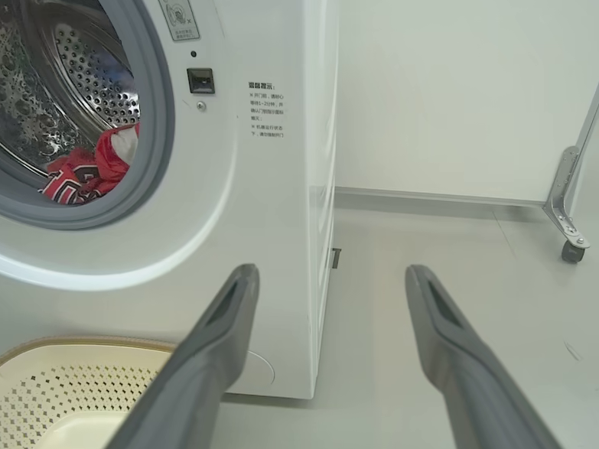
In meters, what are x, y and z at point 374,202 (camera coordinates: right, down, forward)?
(0.212, -0.063, 1.067)

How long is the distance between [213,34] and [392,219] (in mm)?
770

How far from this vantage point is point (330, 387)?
1.852 ft

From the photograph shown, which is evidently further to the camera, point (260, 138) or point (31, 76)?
point (31, 76)

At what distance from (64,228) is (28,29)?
419 mm

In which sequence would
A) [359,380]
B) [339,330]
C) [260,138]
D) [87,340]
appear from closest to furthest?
[260,138] < [87,340] < [359,380] < [339,330]

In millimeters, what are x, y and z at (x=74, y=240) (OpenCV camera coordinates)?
(-252, 18, 430)

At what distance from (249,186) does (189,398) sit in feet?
0.954

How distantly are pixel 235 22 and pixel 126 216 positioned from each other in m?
0.232

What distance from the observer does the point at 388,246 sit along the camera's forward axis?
0.887m

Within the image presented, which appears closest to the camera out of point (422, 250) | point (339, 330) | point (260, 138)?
point (260, 138)

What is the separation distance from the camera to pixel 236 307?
83 mm

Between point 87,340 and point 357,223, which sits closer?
point 87,340

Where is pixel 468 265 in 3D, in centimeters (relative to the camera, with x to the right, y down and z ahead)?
(37.8, 9.2, 82.6)

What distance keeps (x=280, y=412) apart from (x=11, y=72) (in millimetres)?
660

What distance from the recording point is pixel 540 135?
32.74 inches

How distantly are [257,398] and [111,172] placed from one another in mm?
368

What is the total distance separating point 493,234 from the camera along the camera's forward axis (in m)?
0.929

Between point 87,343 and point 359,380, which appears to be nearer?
point 87,343

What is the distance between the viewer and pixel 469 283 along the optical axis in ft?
2.543

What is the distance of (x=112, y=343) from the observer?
1.566 feet

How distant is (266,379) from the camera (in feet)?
1.635

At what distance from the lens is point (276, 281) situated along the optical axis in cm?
40.3
